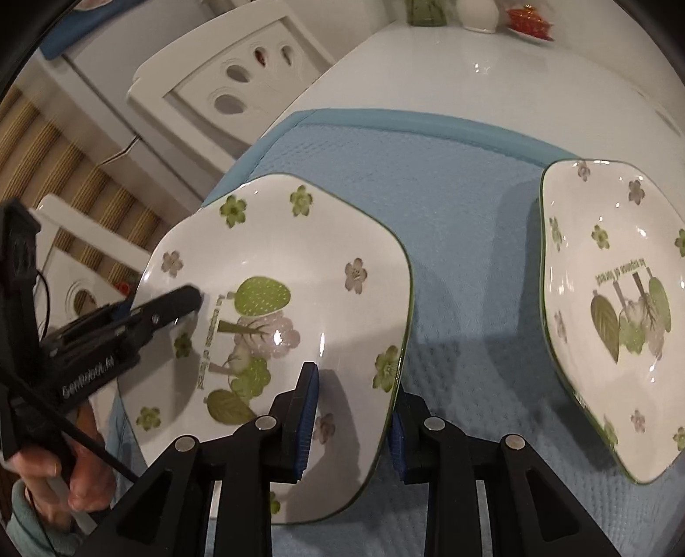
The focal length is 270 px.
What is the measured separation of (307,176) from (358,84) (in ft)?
0.615

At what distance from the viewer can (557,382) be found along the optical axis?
96 mm

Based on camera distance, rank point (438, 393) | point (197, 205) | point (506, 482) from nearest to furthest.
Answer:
point (506, 482)
point (438, 393)
point (197, 205)

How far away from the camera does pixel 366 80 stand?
27.4cm

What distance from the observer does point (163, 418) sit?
126 mm

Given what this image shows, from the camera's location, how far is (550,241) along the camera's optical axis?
0.089 meters

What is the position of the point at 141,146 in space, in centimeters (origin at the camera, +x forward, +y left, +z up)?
(54.1, 56.5, 39.1)

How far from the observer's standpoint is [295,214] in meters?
0.150

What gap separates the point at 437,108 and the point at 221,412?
0.301m

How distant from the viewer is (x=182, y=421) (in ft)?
0.415

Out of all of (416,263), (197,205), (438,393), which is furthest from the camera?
(197,205)

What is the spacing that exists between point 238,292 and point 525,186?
0.200 meters

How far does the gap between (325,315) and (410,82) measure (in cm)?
28.6

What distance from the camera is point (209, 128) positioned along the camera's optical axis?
0.943 feet

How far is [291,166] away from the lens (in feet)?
0.675

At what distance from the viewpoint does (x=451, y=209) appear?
0.150 meters

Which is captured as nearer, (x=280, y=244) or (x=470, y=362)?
(x=470, y=362)

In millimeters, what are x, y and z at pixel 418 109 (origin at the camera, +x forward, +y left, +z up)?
(217, -72, 165)

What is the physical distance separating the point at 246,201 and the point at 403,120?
0.469 ft

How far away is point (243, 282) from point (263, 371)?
0.058 meters

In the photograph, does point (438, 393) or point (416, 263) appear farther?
point (416, 263)

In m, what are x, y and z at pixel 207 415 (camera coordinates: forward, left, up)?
(0.128, 0.080, -0.078)

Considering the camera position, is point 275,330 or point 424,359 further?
point 275,330
